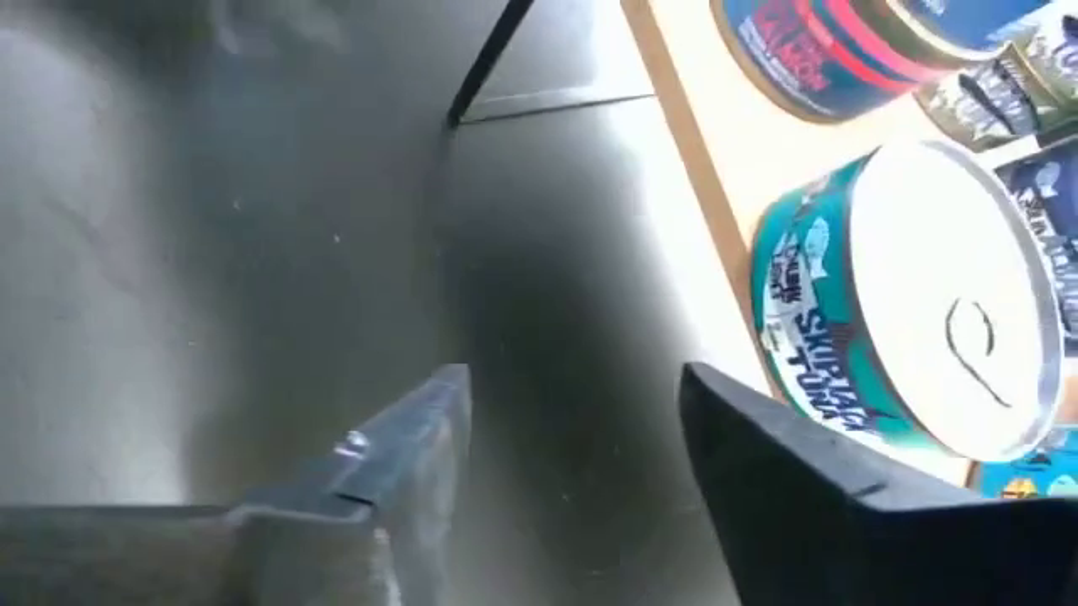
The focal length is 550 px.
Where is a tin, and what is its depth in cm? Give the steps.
Location: (903, 303)
Edges: (907, 143), (907, 446)
Span in the image = 446 - 143 = 303 px
Physical span ≈ 8.3 cm
Depth = focal length * physical span / span in the image = 550 * 8.3 / 303 = 15.1 cm
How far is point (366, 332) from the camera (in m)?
0.258
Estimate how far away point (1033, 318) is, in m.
0.164
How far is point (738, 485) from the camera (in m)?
0.084
